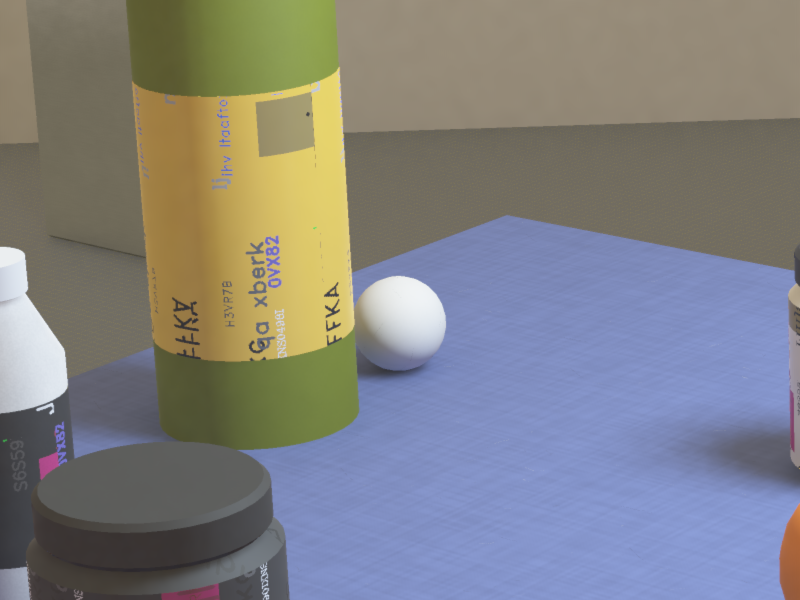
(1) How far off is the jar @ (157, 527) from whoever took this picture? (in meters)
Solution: 0.89
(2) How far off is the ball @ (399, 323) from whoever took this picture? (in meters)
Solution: 1.38
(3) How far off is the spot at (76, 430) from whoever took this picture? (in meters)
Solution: 1.36
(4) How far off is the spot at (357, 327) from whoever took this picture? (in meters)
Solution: 1.40
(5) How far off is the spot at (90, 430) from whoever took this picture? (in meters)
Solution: 1.35
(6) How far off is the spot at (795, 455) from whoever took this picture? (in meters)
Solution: 1.25
